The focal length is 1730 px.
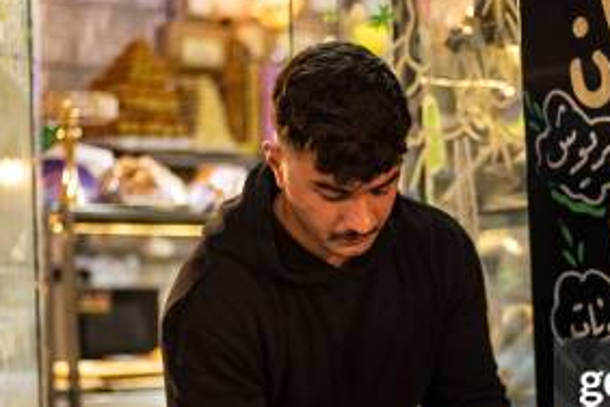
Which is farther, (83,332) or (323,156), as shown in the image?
(83,332)

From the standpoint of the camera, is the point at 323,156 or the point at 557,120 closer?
the point at 323,156

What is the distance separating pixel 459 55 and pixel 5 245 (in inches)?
77.6

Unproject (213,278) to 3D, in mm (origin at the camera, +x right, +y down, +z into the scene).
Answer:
(-161, 131, 3059)

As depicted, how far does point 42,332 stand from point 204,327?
238cm

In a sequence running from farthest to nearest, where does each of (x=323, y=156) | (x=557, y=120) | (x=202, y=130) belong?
(x=202, y=130) > (x=557, y=120) > (x=323, y=156)

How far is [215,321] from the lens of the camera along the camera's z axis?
9.92ft

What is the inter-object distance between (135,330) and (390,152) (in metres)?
4.66

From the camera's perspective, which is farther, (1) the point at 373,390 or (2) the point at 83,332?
(2) the point at 83,332

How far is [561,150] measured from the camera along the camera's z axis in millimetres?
3297

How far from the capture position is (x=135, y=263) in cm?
758

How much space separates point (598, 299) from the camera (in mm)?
3220

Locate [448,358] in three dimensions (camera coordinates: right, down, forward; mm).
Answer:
(270, 291, 3239)

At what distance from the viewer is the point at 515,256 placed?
3616 mm

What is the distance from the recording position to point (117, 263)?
752cm

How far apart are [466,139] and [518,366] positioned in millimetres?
512

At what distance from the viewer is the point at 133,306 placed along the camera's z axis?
7346 mm

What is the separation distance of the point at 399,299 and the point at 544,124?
18.4 inches

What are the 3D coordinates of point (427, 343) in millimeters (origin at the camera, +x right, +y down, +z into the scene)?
(227, 259, 3208)

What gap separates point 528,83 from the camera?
3.38 m

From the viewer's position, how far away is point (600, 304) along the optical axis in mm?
3217

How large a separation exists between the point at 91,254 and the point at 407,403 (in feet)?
14.2

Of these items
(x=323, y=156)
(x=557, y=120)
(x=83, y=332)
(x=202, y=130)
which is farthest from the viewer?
(x=202, y=130)
